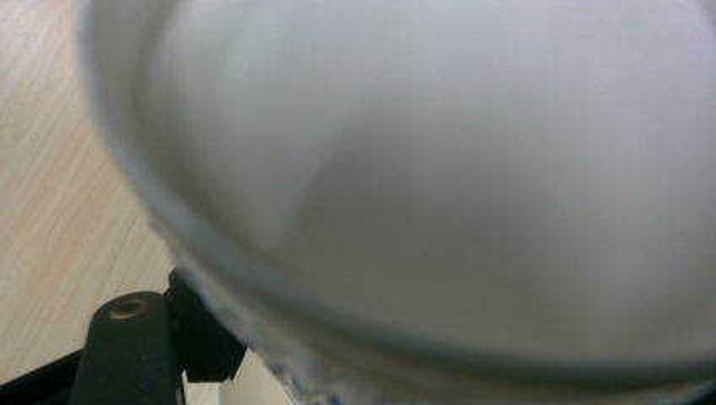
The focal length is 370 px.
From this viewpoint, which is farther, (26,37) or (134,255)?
(26,37)

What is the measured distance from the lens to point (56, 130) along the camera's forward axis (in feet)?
0.956

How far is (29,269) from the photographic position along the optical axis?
0.268m

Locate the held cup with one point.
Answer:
(438, 169)

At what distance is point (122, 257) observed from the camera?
0.271 meters

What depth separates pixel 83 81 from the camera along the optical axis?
29.9cm

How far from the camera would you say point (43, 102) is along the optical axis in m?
0.296

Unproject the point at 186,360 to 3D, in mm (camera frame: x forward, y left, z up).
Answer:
(73, 35, -32)

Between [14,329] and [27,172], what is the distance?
0.117 m

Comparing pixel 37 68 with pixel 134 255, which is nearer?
pixel 134 255

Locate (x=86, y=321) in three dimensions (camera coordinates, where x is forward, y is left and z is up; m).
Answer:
(0.261, 0.195, -0.085)

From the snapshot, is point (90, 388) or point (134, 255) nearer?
point (90, 388)

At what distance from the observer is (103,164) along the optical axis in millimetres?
286

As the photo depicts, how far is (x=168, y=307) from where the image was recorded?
0.072 m

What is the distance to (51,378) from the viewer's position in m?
0.061

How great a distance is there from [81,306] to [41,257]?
5.0 cm

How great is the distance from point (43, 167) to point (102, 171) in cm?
4.7

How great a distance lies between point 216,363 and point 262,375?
206 millimetres
